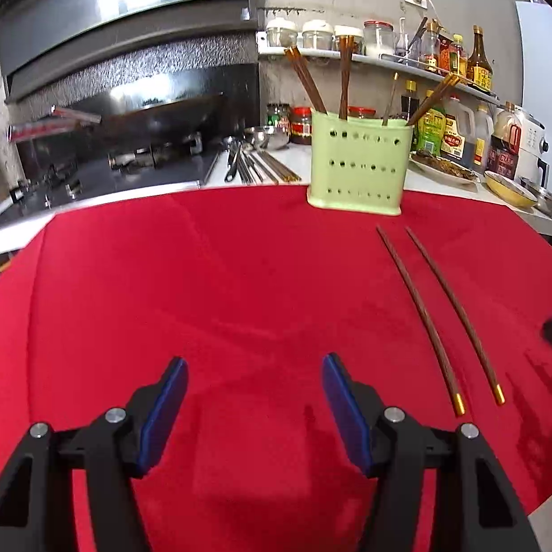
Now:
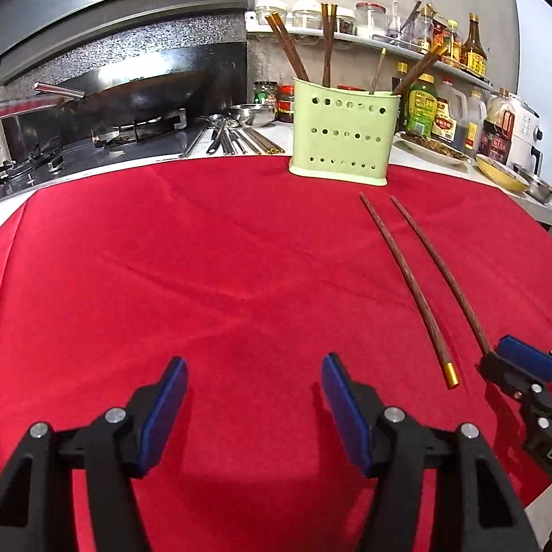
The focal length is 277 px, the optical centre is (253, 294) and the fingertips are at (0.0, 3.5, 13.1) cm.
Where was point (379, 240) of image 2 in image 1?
[396, 275]
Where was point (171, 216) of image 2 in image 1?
[192, 246]
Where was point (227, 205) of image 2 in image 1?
[247, 237]
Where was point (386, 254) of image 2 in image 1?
[403, 290]
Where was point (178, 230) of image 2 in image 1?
[199, 261]
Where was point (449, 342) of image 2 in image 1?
[458, 374]
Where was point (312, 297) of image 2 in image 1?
[335, 335]
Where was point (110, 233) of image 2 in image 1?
[132, 261]
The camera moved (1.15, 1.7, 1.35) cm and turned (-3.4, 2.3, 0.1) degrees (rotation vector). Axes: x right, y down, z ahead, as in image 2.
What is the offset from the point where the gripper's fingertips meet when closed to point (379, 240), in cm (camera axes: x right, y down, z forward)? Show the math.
In image 1: (396, 275)
Lens distortion: too large to triangulate
Depth by eye ≈ 23.7 cm
Right of the camera ≈ 11.8 cm
Down from the camera ≈ -5.1 cm
Offset = (right, down, depth) - fingertips = (11.8, -5.1, 23.7) - (0.0, 3.5, 13.1) = (11.8, -8.6, 10.6) cm
Between the fingers? no
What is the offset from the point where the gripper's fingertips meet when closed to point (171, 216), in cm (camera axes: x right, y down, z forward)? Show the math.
In image 1: (192, 246)
Lens distortion: too large to triangulate
Depth by eye ≈ 26.9 cm
Right of the camera ≈ -8.5 cm
Down from the camera ≈ -8.1 cm
Offset = (right, down, depth) - fingertips = (-8.5, -8.1, 26.9) - (0.0, 3.5, 13.1) = (-8.5, -11.6, 13.8) cm
Between the fingers? no
